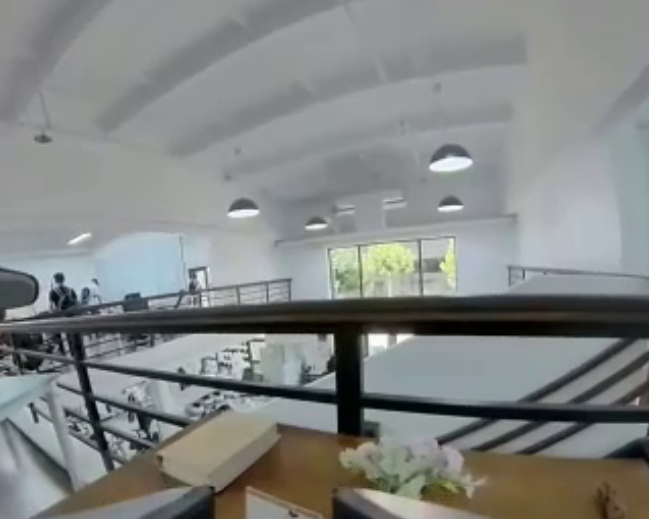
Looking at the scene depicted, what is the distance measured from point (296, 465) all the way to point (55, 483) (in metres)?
1.958

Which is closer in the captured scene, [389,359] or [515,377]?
[515,377]

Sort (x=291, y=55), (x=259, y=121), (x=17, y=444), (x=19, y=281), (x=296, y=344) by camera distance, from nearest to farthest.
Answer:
(x=19, y=281) < (x=17, y=444) < (x=291, y=55) < (x=259, y=121) < (x=296, y=344)

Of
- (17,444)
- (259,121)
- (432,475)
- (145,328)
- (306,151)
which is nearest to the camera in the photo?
(432,475)

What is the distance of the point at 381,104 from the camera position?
15.572 feet

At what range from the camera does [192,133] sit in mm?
4896

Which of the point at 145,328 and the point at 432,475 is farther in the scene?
the point at 145,328

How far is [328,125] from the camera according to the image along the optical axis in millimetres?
5240

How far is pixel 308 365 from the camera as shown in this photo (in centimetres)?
838.4

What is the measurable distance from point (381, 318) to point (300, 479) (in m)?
0.353

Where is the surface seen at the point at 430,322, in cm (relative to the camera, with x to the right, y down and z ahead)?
(21.1, 11.8, 59.6)

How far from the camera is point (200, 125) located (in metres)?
4.678

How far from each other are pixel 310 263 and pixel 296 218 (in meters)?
1.088

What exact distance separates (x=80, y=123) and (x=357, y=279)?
5.626 m

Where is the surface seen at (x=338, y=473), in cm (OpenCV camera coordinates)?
(3.7, 37.0, 45.8)

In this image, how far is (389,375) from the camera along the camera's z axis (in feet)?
6.828

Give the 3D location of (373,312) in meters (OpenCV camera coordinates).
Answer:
(0.103, 0.108, 0.638)

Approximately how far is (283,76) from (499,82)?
2970mm

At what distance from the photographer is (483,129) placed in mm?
5193

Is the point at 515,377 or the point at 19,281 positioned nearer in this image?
the point at 19,281

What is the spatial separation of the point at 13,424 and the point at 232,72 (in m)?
4.687

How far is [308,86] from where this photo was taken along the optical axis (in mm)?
4284

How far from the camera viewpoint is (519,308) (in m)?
0.537
